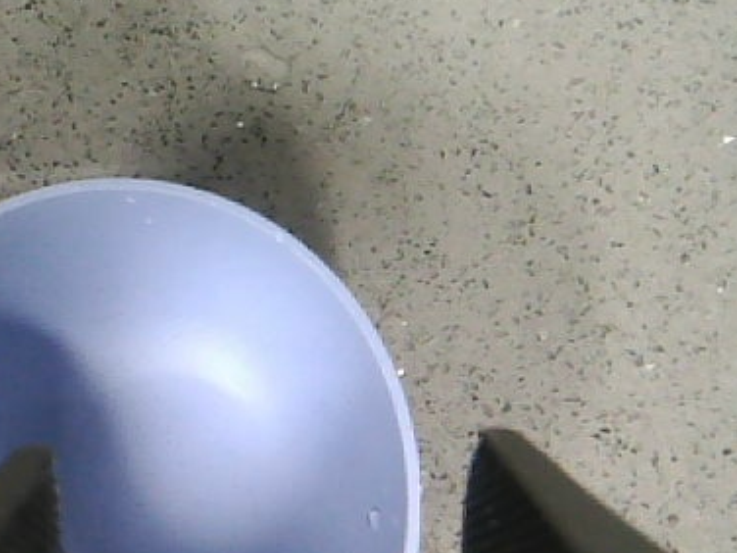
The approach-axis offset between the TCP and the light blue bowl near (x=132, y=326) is 170 mm.
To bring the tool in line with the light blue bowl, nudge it left.
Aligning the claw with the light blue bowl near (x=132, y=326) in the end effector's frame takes 40 mm left and 55 mm down.
